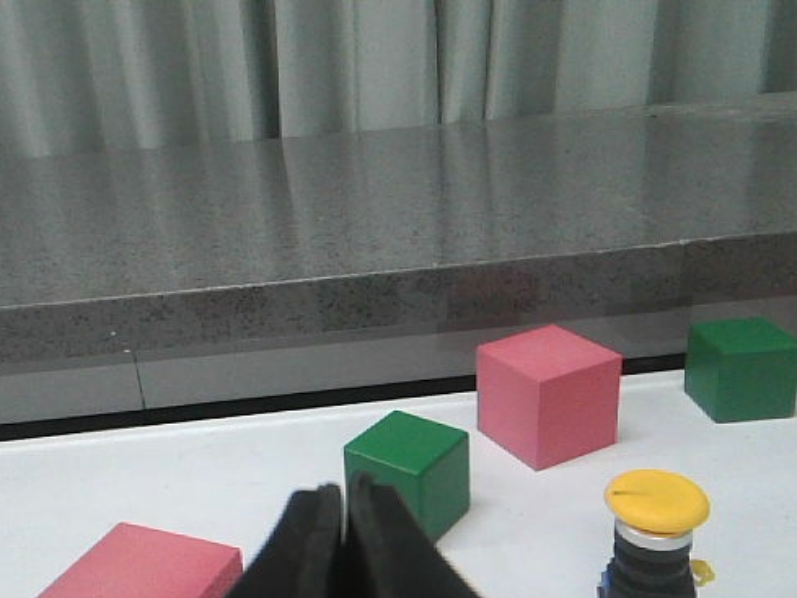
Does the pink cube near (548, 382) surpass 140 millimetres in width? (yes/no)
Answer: no
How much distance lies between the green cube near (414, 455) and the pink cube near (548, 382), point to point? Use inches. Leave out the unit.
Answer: 3.8
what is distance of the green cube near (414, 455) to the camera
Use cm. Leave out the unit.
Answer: 40.4
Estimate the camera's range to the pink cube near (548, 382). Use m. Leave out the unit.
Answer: 0.447
